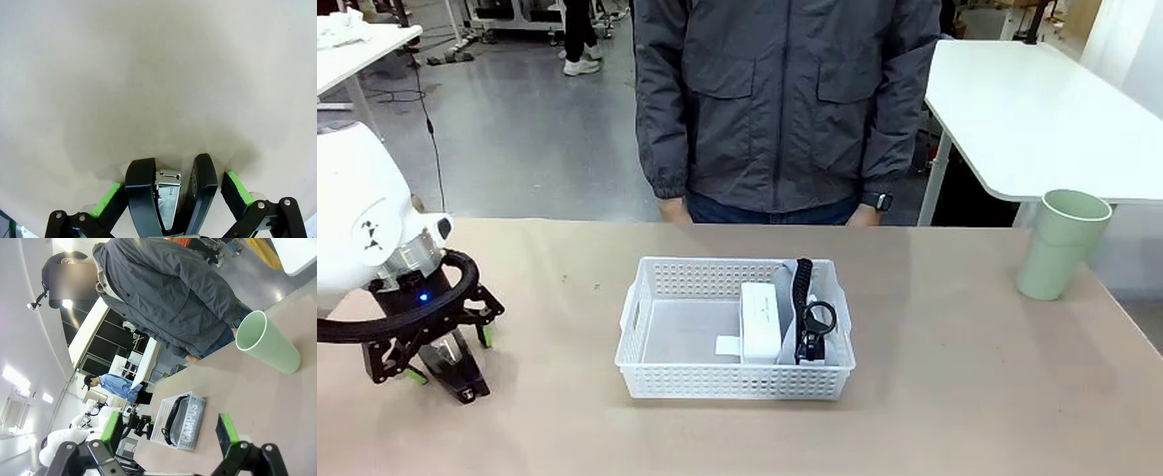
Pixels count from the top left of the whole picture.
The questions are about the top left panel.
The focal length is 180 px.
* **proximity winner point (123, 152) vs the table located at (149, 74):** The table located at (149, 74)
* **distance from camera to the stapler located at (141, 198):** 10 cm
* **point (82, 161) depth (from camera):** 13 cm
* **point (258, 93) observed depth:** 11 cm
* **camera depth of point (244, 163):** 13 cm
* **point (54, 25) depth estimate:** 8 cm
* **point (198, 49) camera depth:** 9 cm
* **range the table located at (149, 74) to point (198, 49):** 3 cm
